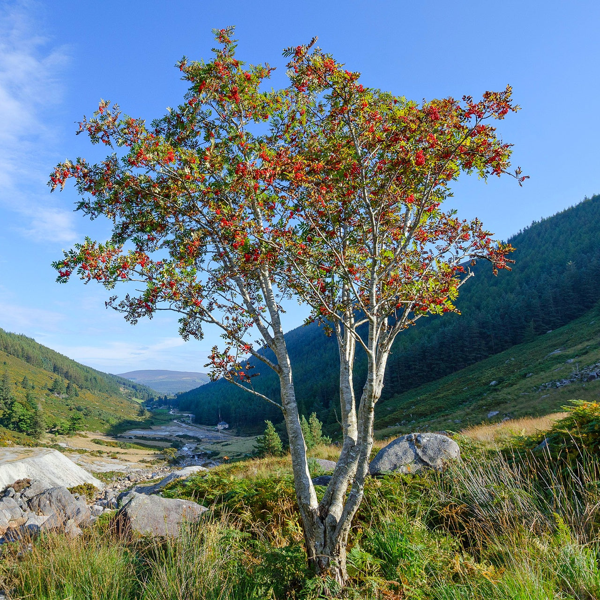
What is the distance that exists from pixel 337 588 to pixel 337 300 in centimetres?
382

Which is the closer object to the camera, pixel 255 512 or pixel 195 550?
pixel 195 550

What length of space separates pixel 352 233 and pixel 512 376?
1959 inches

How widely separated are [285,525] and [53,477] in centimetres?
1883

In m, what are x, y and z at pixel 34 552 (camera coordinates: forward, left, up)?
(4.75, 3.68, -3.49)

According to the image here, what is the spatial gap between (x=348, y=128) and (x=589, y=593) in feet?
20.5

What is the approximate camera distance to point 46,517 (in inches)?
403

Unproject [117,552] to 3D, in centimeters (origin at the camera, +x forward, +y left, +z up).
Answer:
(516, 274, -379)

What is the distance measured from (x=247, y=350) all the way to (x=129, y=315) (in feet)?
6.84

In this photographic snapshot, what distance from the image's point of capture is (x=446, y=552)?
477 cm

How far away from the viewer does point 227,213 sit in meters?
5.41

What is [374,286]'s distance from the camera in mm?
4910

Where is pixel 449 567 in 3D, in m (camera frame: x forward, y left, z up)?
(4.43, -1.92, -3.45)

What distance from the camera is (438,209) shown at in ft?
18.0

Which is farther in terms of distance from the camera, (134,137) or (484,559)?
(134,137)

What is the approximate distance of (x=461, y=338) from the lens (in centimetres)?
7350

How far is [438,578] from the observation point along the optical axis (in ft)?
13.6

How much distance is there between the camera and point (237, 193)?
19.1ft

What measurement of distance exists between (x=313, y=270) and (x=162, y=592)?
14.3 ft

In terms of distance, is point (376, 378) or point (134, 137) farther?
point (134, 137)

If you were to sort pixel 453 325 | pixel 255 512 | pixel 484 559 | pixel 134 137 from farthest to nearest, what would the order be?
pixel 453 325 > pixel 255 512 > pixel 134 137 > pixel 484 559

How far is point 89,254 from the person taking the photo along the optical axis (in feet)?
16.5

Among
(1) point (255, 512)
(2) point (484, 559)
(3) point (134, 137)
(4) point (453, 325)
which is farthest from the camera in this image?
(4) point (453, 325)
